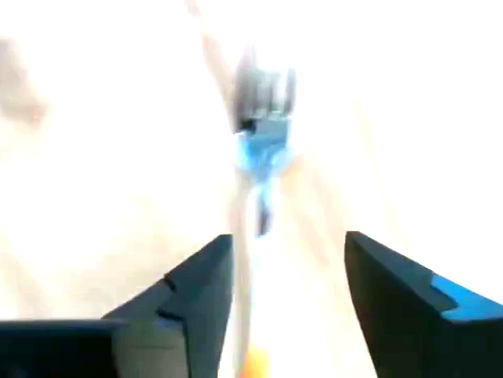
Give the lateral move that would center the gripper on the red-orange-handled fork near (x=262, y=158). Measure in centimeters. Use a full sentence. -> Measured sideways from the fingers, the position of the red-orange-handled fork near (x=262, y=158) is 0.9 cm to the left.
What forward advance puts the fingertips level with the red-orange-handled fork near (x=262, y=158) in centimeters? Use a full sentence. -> Only counting the approach direction, the red-orange-handled fork near (x=262, y=158) is forward of the fingertip plane by 3.5 cm.
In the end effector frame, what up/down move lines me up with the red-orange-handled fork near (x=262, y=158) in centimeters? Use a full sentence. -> In the gripper frame, the vertical correction needed to align with the red-orange-handled fork near (x=262, y=158) is 2.0 cm up.
